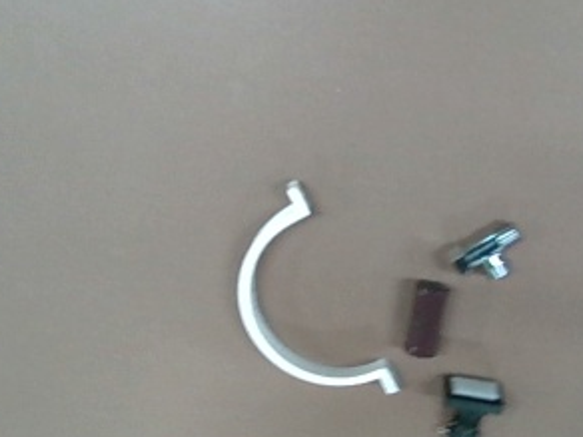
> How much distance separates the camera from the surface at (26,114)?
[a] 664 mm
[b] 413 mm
a
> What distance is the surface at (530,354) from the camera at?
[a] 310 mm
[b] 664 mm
b
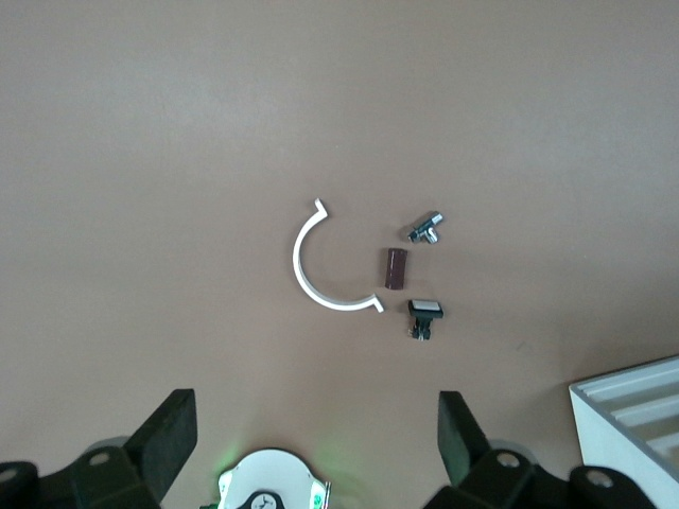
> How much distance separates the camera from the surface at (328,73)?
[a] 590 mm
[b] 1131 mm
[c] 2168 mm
a
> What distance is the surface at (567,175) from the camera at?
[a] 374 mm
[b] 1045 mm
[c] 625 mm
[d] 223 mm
c
